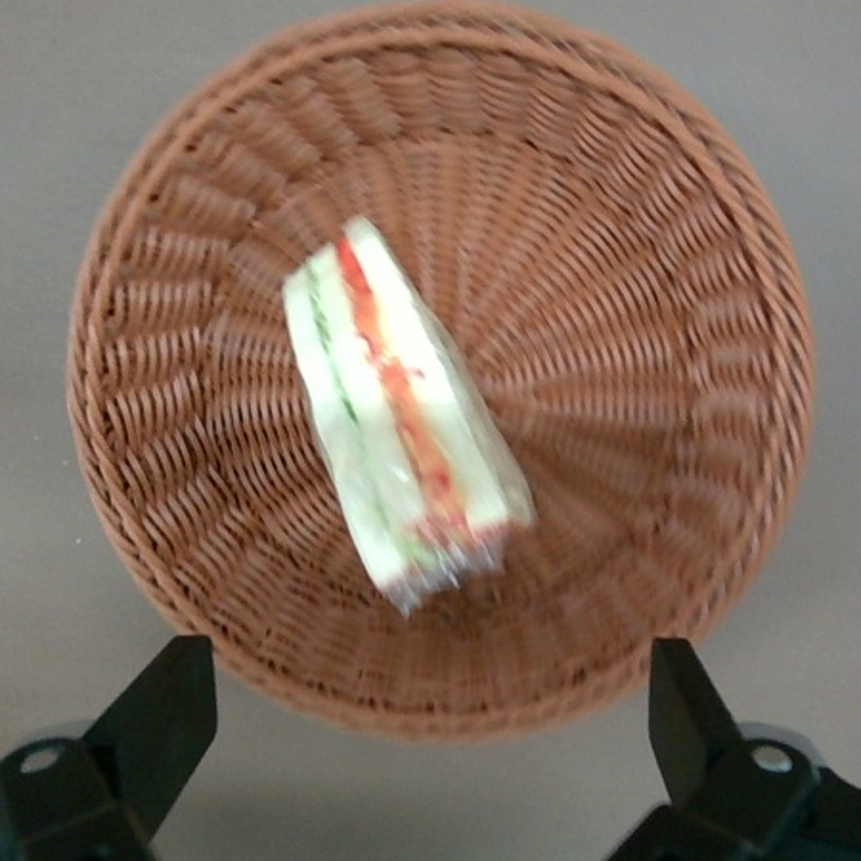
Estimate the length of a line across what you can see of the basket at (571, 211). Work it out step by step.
Actual span: about 29.0 cm
Edges: (139, 585), (740, 156)
Apparent span = sqrt((740 - 139)^2 + (585 - 156)^2) = 738 px
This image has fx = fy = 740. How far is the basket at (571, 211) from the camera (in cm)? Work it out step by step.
Distance = focal length * actual span / apparent span = 740 * 29.0 / 738 = 29.1 cm
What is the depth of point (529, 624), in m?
0.339
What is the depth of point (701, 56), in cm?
32.3
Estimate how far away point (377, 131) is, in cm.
31.0
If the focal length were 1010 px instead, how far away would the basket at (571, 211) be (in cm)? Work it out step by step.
Distance = focal length * actual span / apparent span = 1010 * 29.0 / 738 = 39.7 cm
